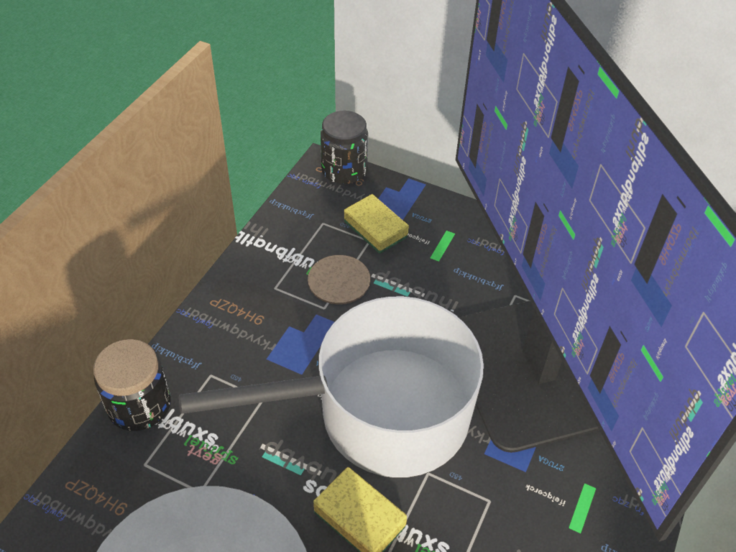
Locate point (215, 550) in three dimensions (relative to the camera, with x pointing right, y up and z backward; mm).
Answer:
(-178, -319, -976)

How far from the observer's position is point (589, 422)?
1090 mm

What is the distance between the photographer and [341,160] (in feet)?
4.392

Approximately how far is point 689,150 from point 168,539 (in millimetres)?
907

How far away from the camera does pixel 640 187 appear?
760mm

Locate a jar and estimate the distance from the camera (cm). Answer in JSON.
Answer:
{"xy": [344, 146], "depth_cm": 132.0}

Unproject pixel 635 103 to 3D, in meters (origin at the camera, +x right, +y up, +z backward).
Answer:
(0.236, 0.153, -0.741)

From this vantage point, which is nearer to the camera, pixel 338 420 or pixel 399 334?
pixel 338 420

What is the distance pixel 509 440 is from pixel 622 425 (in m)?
0.208

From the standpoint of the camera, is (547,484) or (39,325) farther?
(39,325)

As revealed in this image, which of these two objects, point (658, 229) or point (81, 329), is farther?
point (81, 329)

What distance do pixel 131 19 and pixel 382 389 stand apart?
2.557 meters

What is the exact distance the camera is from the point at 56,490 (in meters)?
1.025

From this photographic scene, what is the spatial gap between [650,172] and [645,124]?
4.2 cm

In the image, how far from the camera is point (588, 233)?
87.6 centimetres

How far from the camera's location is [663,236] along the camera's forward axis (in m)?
0.739

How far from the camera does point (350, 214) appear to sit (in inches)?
51.27

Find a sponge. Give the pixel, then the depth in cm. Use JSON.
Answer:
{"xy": [376, 223], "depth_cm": 129.0}

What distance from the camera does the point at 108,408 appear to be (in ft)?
3.435
